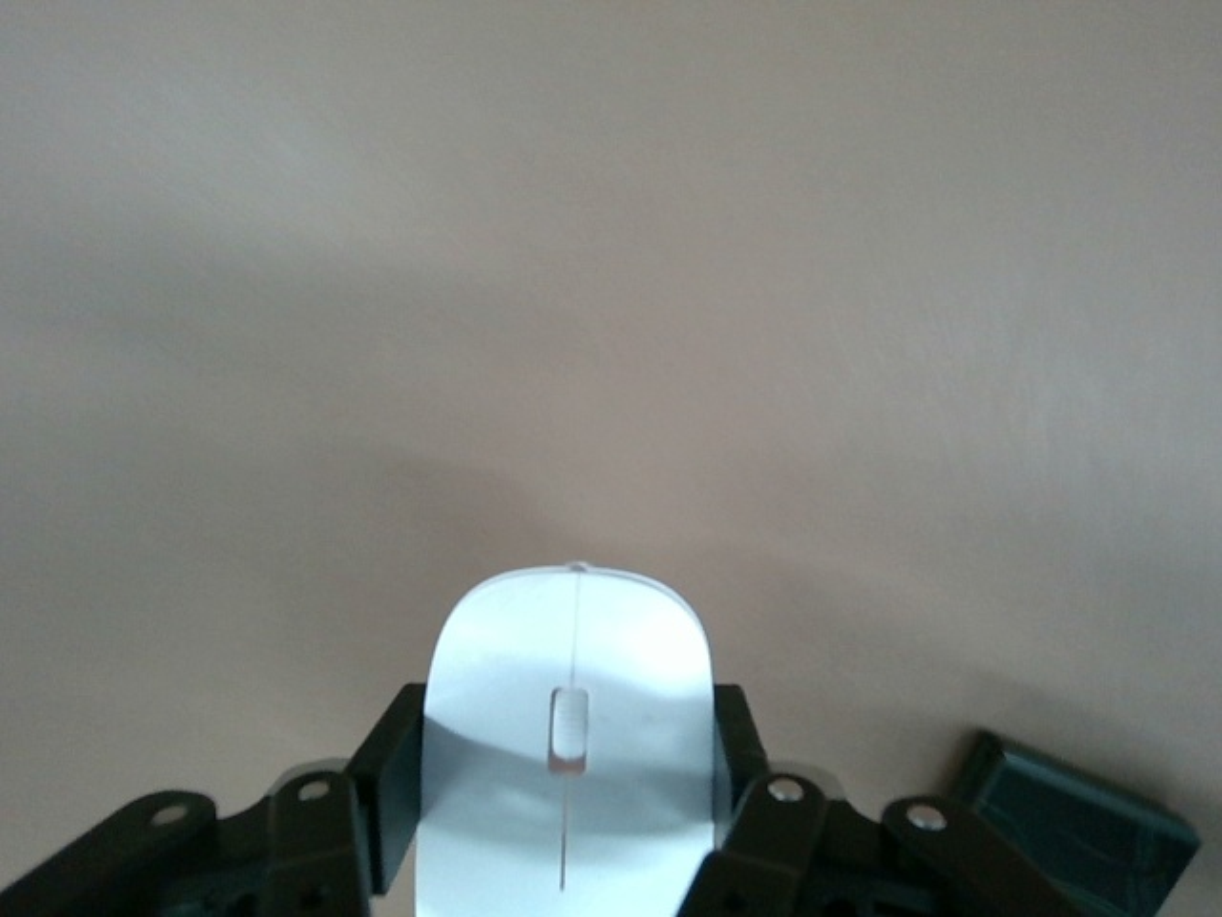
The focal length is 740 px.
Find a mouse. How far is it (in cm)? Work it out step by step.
Position in the image: (569, 734)
Endpoints: (422, 740), (715, 740)
Size in pixels = 715 - 422 = 293 px
Physical size ≈ 5.6 cm
Distance = focal length * physical size / size in pixels = 740 * 5.6 / 293 = 14.1 cm
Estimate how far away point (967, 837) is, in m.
0.102
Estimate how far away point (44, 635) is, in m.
0.263
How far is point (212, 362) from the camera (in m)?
0.243
